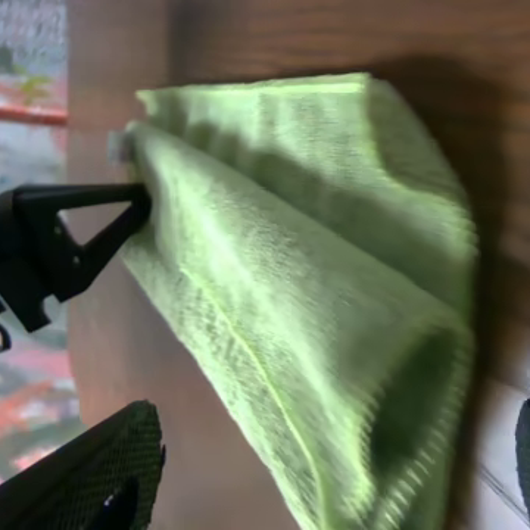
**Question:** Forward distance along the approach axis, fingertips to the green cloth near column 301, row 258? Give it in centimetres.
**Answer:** 4.0 cm

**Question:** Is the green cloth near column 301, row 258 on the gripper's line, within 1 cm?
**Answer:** no

